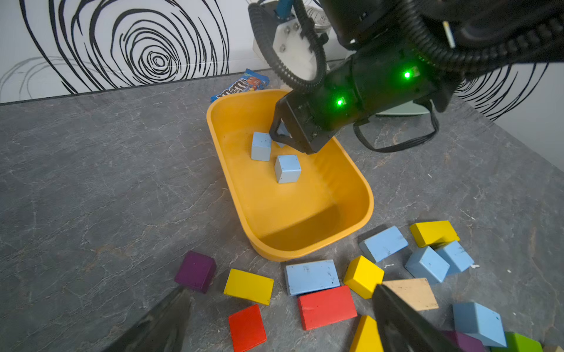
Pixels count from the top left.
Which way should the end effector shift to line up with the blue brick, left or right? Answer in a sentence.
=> The answer is right.
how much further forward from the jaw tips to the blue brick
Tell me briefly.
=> About 3.7 inches, forward only.
